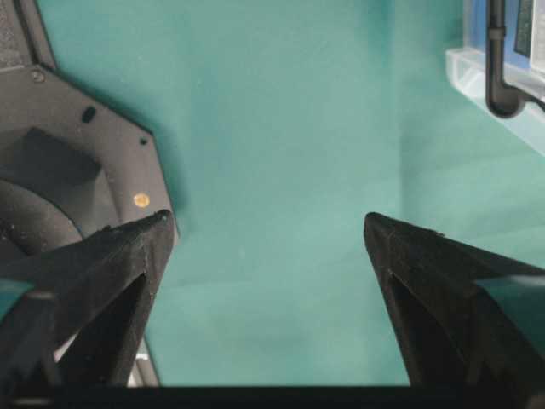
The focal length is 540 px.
In camera coordinates, pixel (531, 107) has a depth of 0.28 metres.
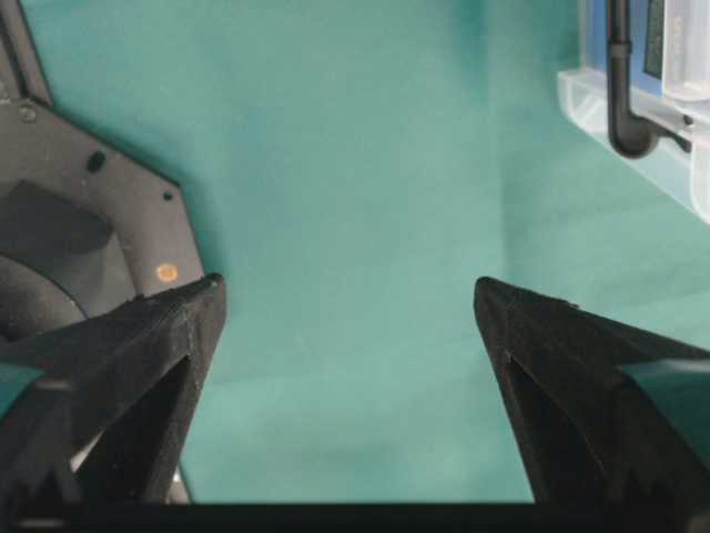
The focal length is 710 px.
In camera coordinates, pixel (518, 249) has a depth of 0.43 metres.
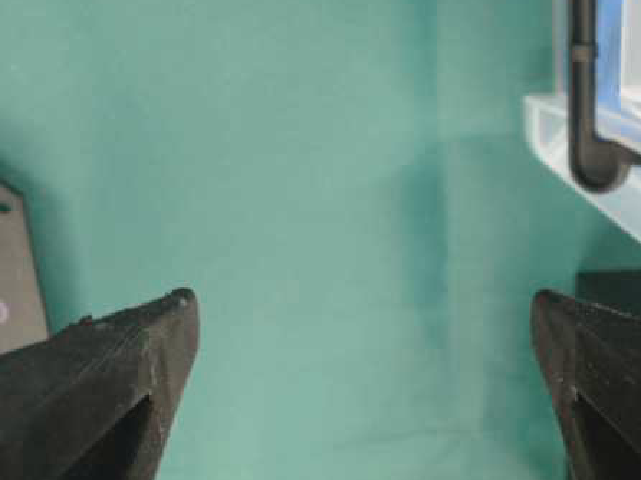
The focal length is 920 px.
In camera coordinates, pixel (592, 224) has a depth of 0.42 metres.
